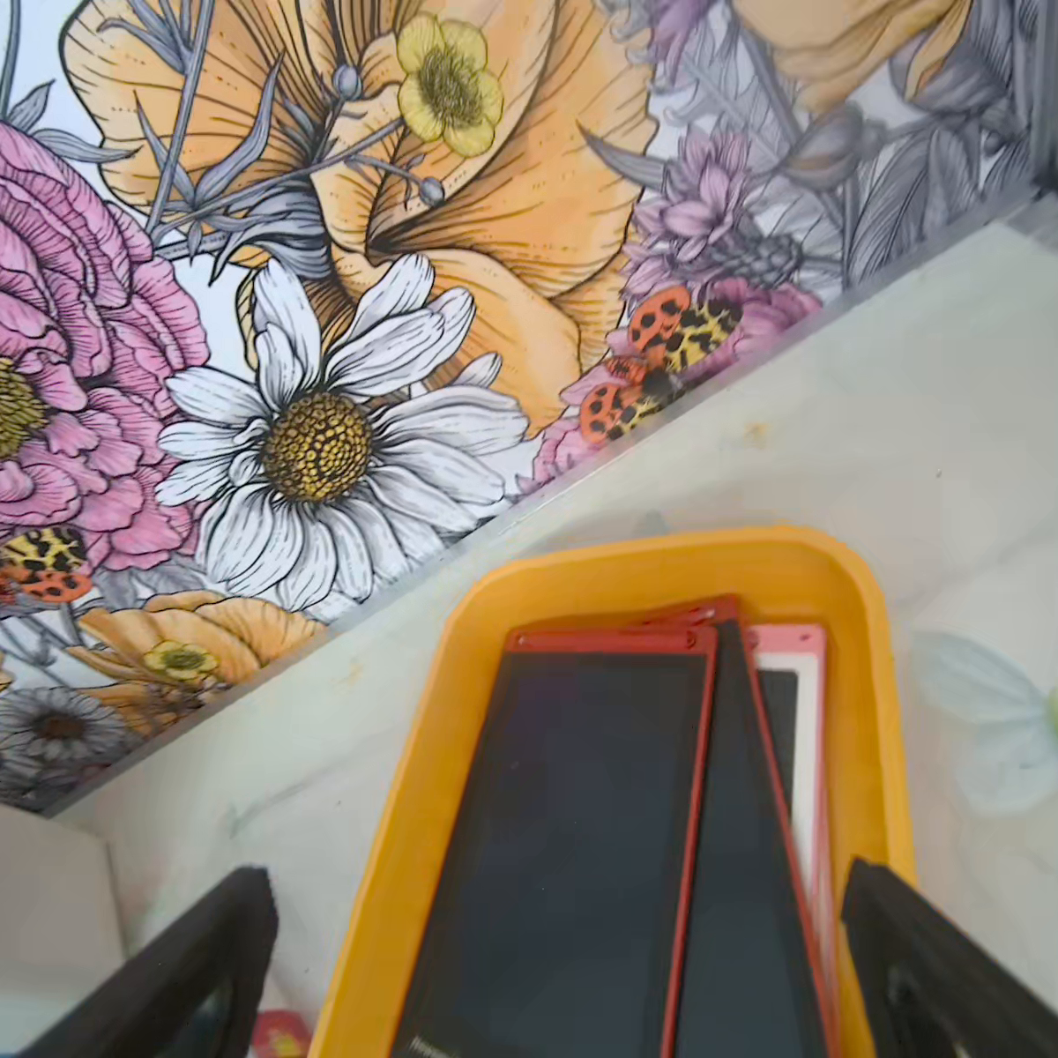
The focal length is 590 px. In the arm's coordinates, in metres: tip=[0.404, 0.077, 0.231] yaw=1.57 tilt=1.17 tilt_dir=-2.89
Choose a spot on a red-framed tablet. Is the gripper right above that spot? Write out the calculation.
Red-framed tablet: at (554, 938)
Spot straight below the gripper: (819, 976)
Error right in the image ≈ -0.122 m
Error up in the image ≈ 0.017 m
Image right, in the arm's axes = (cos(yaw), sin(yaw)) = (cos(1.57), sin(1.57)) = (0.001, 1.000)
Image up, in the arm's axes = (-sin(yaw), cos(yaw)) = (-1.000, 0.001)
Move = error right × image right + error up × image up = -0.122 × (0.001, 1.000) + 0.017 × (-1.000, 0.001) = (-0.017, -0.122) m
New position = tip + move = (0.404, 0.077) + (-0.017, -0.122) = (0.387, -0.045) m
Distance to move = √((-0.017)² + (-0.122)²) = 0.123 m
Lined up (within 0.02 m)? 0.123 ≥ 0.02, so no
